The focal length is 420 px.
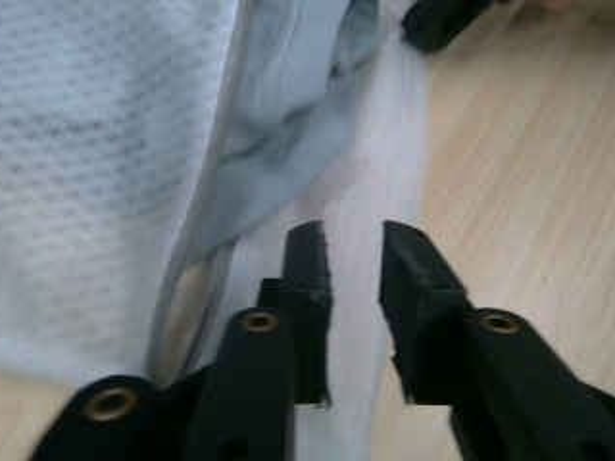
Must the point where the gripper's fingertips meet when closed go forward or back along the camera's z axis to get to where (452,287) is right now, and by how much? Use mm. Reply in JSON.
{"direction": "back", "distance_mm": 39}

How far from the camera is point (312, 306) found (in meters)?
0.075

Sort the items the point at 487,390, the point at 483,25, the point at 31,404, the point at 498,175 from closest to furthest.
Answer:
the point at 487,390 → the point at 31,404 → the point at 498,175 → the point at 483,25

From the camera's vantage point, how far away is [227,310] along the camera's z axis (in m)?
0.167

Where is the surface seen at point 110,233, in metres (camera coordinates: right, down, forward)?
(-0.074, 0.001, 0.158)

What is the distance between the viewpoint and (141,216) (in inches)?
6.18

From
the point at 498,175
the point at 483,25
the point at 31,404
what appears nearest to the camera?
the point at 31,404

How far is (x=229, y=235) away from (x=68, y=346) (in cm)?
7.3

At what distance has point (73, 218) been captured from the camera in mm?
159

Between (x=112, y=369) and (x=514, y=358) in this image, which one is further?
(x=112, y=369)

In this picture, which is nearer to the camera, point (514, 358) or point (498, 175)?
point (514, 358)

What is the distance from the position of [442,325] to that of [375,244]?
10.8 centimetres

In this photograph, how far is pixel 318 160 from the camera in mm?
190

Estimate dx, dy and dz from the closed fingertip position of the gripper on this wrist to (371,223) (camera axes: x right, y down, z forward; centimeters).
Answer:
(1.6, -1.1, 7.2)

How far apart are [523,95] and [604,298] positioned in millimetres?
112

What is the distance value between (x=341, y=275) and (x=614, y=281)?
12.2 cm

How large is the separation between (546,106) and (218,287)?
0.630ft

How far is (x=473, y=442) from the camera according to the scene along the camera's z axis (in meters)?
0.066

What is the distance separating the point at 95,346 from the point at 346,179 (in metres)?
0.123

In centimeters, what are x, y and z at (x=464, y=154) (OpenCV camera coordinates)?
(7.7, -3.7, 20.3)

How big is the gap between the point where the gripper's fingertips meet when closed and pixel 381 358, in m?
0.067

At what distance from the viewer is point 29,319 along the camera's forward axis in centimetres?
15.7

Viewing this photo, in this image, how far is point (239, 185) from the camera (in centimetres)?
17.8

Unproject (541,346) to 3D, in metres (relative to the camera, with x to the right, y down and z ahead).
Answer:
(0.036, 0.018, 0.064)

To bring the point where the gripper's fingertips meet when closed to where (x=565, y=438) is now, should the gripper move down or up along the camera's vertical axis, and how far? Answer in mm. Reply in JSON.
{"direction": "down", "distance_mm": 17}

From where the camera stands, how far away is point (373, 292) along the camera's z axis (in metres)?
0.173

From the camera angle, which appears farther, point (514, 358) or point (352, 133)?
point (352, 133)
